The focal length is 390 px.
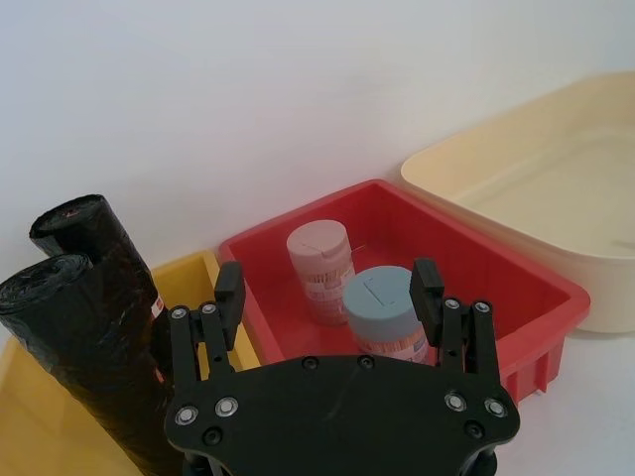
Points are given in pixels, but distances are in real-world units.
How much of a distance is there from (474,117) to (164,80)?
1.173 feet

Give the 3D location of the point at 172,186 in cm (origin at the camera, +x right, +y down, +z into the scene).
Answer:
(-12.3, -4.5, 33.1)

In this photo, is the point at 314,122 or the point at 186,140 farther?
the point at 314,122

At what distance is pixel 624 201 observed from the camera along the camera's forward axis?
0.42 metres

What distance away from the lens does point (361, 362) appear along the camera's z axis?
0.11 meters

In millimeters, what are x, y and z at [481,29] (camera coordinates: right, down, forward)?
(187, -238, 437)

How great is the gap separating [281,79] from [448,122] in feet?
0.71

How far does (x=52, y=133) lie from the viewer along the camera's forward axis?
0.918 feet

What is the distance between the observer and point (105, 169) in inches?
11.93

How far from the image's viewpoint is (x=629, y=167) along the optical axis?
1.547 ft

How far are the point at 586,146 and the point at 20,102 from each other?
63.8cm

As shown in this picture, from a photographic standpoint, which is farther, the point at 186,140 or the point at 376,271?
the point at 186,140

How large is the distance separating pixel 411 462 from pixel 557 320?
0.596 feet

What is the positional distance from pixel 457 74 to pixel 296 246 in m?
0.29

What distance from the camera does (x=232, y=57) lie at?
32.3cm

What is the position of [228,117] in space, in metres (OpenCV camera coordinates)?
(-0.076, -0.106, 0.337)

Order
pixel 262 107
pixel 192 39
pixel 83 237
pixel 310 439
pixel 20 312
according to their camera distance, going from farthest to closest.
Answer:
pixel 262 107 → pixel 192 39 → pixel 83 237 → pixel 20 312 → pixel 310 439

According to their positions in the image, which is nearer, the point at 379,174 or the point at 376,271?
the point at 376,271

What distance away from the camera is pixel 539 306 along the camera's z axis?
0.851ft

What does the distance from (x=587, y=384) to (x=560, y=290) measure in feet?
0.25

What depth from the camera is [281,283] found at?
39.5 cm

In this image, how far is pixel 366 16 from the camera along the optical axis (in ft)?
1.20

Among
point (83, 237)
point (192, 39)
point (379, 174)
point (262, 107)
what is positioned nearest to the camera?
point (83, 237)
